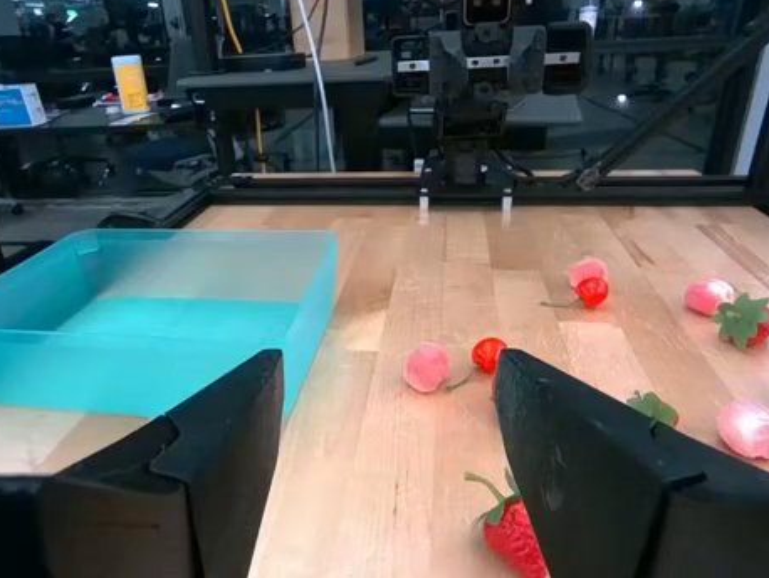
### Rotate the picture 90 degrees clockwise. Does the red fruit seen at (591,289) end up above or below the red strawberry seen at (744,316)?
above

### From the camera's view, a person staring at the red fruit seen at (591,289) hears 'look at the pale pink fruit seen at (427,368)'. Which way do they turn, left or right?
left

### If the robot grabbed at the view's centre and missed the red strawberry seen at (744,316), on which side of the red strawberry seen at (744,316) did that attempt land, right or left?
left

